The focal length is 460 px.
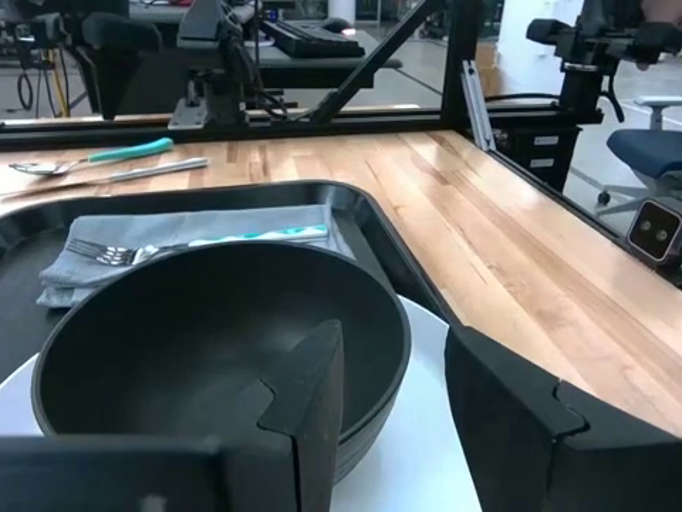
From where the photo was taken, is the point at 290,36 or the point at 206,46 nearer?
the point at 206,46

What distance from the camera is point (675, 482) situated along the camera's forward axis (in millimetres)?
39

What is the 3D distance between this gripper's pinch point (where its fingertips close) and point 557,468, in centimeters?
5.4

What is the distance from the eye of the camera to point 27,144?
64.3 cm

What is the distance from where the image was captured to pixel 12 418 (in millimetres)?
222

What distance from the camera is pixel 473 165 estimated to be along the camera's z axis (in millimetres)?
608

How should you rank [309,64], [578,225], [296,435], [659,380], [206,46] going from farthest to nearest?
[309,64]
[206,46]
[578,225]
[659,380]
[296,435]

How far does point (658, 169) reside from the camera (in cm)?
173.2

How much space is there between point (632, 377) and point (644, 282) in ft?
0.41

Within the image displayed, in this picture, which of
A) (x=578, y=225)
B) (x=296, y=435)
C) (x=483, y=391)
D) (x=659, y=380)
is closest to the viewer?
(x=296, y=435)

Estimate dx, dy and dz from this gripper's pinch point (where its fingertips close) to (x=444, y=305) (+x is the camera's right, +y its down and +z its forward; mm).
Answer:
(62, 16, 223)

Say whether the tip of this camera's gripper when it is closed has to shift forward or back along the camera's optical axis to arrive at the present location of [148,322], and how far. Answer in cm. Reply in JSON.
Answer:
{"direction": "forward", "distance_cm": 14.0}

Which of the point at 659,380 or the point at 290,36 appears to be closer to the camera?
the point at 659,380

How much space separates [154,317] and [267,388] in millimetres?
201

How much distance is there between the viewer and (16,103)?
11.834ft

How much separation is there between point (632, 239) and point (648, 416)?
204 millimetres

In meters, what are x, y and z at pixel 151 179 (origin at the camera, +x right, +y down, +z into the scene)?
(-0.226, -0.091, 0.554)

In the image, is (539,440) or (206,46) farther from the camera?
(206,46)

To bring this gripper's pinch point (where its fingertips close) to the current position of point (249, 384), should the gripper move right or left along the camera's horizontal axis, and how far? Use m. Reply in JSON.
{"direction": "left", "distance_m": 0.065}

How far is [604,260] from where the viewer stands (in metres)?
0.40

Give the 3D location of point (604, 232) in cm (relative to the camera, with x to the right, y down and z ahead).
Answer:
(26.2, -2.3, 44.7)

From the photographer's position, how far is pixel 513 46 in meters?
3.45

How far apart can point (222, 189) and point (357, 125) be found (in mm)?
284

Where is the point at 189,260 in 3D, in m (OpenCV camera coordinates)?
(-0.083, 0.003, 0.255)

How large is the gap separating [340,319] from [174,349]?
0.310 feet

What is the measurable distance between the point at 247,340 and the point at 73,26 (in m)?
0.41

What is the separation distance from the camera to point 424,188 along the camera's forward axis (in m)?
0.54
